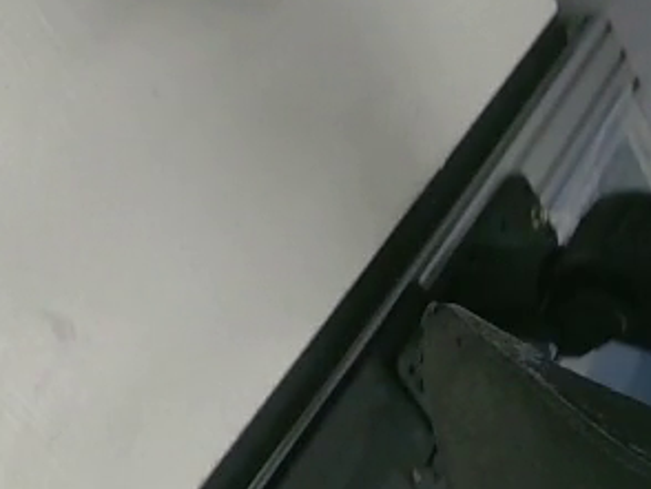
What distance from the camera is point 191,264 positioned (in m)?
0.45

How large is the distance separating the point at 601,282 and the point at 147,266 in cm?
25.3

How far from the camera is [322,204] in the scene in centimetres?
52.5

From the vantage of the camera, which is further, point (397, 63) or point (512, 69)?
point (512, 69)

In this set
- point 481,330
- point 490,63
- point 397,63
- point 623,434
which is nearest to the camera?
point 623,434

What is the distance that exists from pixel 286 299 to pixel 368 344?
7.1cm

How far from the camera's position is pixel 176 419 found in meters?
0.44

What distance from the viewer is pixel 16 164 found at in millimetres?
386

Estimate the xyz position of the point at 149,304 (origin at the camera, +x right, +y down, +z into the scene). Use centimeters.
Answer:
(-8.9, 3.0, 43.3)

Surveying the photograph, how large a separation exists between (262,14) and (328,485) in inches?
10.81

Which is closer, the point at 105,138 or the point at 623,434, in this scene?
the point at 623,434

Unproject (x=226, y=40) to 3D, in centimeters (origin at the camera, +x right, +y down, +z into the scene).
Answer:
(-5.5, -11.4, 48.1)

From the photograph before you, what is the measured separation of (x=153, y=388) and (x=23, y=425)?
2.87 inches

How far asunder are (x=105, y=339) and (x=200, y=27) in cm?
17.8

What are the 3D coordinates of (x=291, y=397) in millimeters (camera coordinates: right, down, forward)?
(-21, 87, 499)

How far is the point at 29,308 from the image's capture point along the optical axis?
1.268 feet

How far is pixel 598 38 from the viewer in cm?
76.5

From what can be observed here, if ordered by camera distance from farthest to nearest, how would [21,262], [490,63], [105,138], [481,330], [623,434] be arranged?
[490,63], [105,138], [21,262], [481,330], [623,434]

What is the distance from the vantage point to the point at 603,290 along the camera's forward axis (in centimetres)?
51.1

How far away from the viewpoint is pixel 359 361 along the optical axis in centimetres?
53.6

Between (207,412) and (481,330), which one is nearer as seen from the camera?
(481,330)

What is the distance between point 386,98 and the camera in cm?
57.3

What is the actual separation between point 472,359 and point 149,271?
32.5 cm
